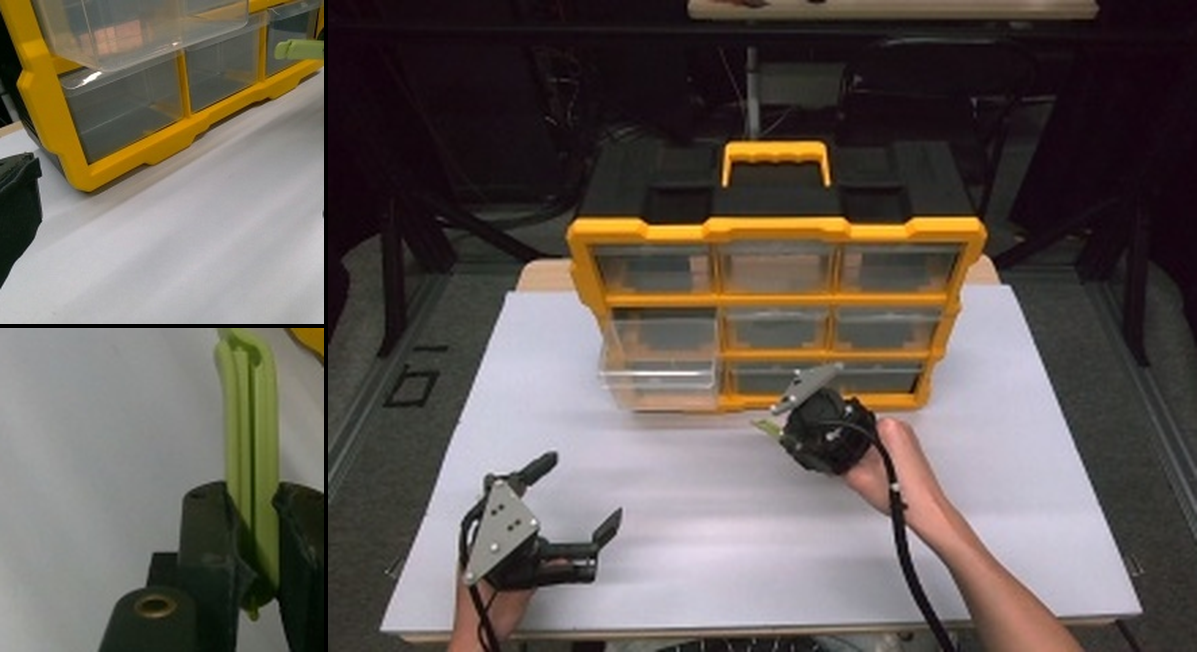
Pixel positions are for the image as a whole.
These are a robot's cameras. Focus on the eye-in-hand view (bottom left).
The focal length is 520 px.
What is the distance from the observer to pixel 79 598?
0.593ft

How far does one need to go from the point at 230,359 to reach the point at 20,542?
0.409ft

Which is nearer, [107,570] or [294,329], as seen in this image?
[107,570]

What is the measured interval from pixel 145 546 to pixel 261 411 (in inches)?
4.42

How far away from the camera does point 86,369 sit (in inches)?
8.22

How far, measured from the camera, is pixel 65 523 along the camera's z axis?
18.9 centimetres

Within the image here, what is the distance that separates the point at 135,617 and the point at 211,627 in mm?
13

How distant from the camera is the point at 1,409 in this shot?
7.91 inches

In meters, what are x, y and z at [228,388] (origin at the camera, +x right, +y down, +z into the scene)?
(0.011, -0.017, 0.084)

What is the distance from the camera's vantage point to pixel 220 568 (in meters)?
0.072

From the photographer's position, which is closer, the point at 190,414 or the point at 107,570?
the point at 107,570

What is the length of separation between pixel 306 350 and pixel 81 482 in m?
0.111

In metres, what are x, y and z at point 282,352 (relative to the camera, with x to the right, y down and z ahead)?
(0.052, -0.059, 0.217)

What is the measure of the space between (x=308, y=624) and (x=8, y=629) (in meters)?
0.128

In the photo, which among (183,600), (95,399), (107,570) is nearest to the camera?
(183,600)

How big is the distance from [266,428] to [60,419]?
0.132 metres

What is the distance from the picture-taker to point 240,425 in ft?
0.276

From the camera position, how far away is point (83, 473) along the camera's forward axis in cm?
19.5

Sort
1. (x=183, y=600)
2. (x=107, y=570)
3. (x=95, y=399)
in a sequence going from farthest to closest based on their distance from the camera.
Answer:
1. (x=95, y=399)
2. (x=107, y=570)
3. (x=183, y=600)

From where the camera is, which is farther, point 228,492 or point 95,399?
point 95,399

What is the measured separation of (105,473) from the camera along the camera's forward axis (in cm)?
19.6

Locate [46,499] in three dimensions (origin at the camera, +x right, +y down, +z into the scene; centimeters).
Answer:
(-4.1, 0.3, 19.1)

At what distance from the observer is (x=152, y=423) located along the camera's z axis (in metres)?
0.203
